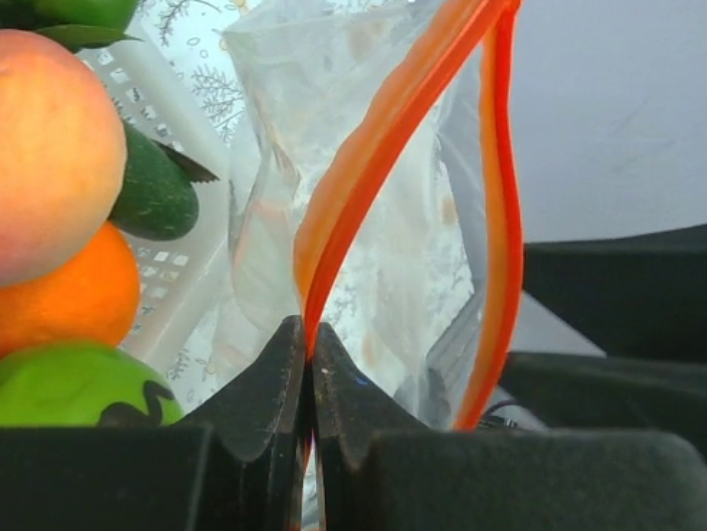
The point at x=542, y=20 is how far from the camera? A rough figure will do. 0.60 m
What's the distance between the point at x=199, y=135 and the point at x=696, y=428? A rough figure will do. 0.23 m
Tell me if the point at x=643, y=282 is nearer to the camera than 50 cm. yes
